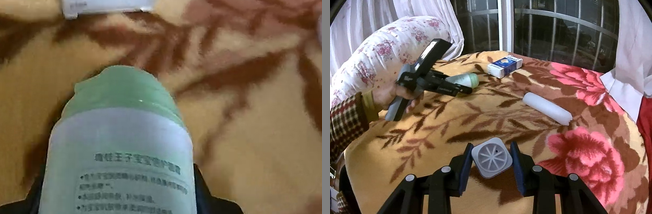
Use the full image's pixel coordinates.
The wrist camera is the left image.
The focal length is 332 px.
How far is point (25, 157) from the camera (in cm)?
13.6
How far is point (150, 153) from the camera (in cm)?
8.7
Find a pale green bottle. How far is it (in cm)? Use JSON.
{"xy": [118, 204], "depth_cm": 7.8}
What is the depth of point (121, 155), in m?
0.085
